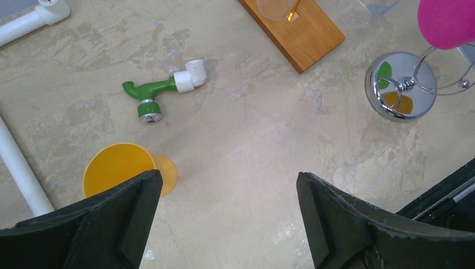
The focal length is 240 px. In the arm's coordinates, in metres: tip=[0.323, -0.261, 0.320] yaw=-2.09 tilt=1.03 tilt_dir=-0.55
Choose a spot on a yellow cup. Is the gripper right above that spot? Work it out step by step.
Yellow cup: pixel (124, 159)
Where the gripper would land: (224, 180)
Error right in the picture ≈ -0.132 m
Error up in the picture ≈ 0.023 m
Picture right, in the arm's axes = (cos(yaw), sin(yaw)) = (cos(-2.09), sin(-2.09)) = (-0.496, -0.868)
Picture up, in the arm's axes = (-sin(yaw), cos(yaw)) = (0.868, -0.496)
Move = error right × picture right + error up × picture up = -0.132 × (-0.496, -0.868) + 0.023 × (0.868, -0.496) = (0.085, 0.103) m
Target = tip + move = (0.323, -0.261) + (0.085, 0.103) = (0.408, -0.158) m
Length of the move = √(0.085² + 0.103²) = 0.134 m
Lined up (within 0.02 m)? 0.134 ≥ 0.02, so no
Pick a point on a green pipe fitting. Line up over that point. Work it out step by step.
Green pipe fitting: pixel (144, 92)
Where the gripper would land: (224, 180)
Error right in the picture ≈ -0.146 m
Error up in the picture ≈ 0.151 m
Picture right, in the arm's axes = (cos(yaw), sin(yaw)) = (cos(-2.09), sin(-2.09)) = (-0.496, -0.868)
Picture up, in the arm's axes = (-sin(yaw), cos(yaw)) = (0.868, -0.496)
Move = error right × picture right + error up × picture up = -0.146 × (-0.496, -0.868) + 0.151 × (0.868, -0.496) = (0.203, 0.052) m
Target = tip + move = (0.323, -0.261) + (0.203, 0.052) = (0.526, -0.209) m
Length of the move = √(0.203² + 0.052²) = 0.210 m
Lined up already (within 0.02 m)? 0.210 ≥ 0.02, so no
